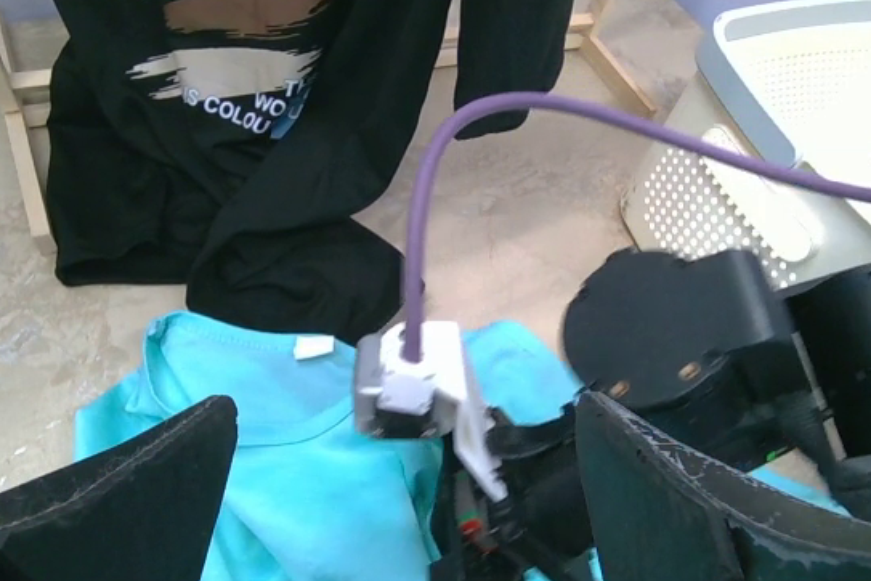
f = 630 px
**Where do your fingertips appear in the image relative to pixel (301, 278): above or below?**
The fingertips appear below pixel (301, 278) in the image.

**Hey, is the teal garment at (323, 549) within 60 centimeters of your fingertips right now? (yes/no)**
yes

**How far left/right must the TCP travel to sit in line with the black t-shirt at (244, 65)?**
13.2 centimeters to the left, approximately.

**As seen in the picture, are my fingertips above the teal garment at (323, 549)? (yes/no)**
Yes.

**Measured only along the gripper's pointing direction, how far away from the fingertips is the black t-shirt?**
The black t-shirt is 35.3 centimeters ahead.

